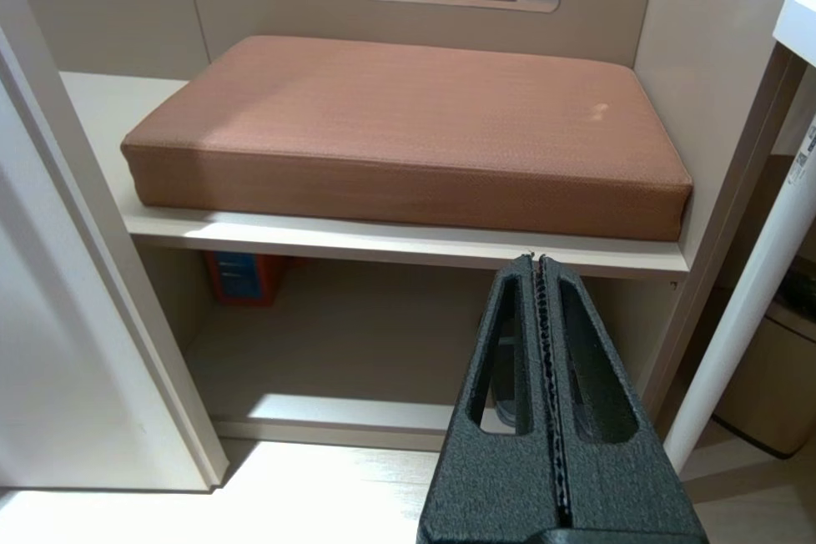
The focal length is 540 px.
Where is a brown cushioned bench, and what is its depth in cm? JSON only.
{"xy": [414, 125], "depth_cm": 69.1}
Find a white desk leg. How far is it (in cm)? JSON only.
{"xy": [768, 268], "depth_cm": 54.4}
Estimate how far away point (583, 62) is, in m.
0.94
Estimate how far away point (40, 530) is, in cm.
77.3
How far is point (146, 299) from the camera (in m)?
0.62
